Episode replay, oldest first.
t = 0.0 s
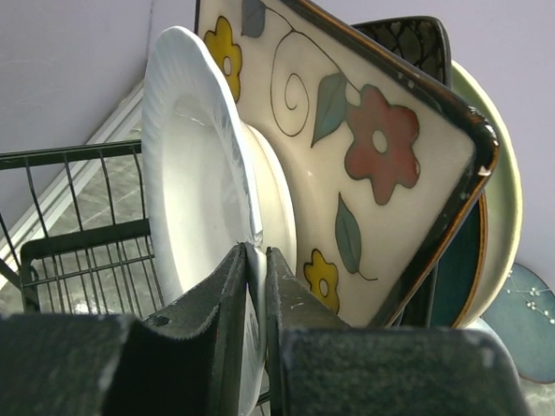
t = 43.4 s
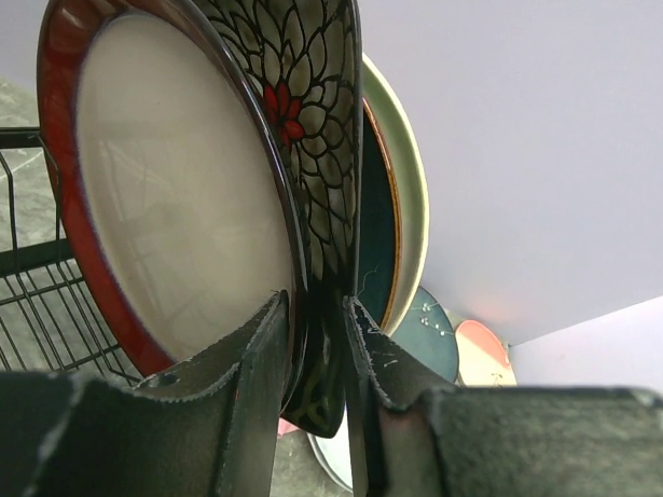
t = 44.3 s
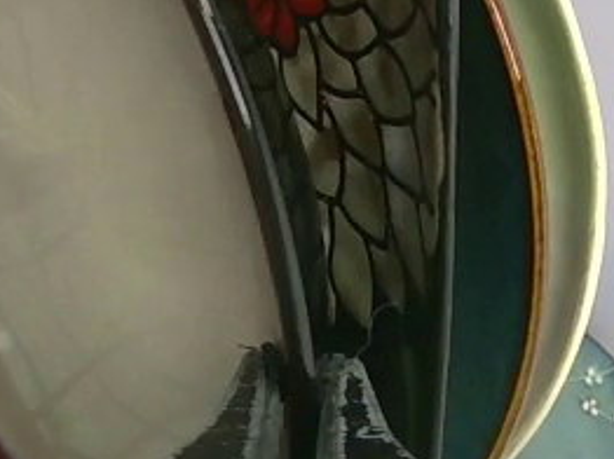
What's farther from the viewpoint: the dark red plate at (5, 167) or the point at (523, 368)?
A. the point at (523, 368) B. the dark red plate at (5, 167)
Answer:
B
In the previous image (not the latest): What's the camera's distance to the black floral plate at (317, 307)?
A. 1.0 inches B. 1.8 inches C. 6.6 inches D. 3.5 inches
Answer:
C
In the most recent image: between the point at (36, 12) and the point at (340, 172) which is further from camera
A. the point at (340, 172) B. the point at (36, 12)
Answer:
B
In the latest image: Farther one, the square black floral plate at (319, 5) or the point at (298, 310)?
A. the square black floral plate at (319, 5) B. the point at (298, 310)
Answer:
A
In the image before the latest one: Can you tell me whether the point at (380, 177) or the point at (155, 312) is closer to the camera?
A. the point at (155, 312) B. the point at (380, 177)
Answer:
B
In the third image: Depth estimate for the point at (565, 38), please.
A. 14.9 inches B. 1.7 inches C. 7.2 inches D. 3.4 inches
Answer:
C
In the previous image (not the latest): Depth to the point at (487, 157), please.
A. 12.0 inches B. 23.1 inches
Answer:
B
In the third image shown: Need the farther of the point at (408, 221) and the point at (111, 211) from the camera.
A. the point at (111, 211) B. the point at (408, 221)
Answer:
A
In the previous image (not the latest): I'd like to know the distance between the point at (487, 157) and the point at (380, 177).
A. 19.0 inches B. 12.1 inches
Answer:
A
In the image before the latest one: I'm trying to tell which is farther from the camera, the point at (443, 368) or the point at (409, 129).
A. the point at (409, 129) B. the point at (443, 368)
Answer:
B
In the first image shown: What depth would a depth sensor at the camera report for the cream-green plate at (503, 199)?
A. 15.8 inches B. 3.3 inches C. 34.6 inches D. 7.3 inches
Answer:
D
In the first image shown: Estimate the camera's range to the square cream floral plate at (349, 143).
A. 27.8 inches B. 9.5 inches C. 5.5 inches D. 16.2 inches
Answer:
C
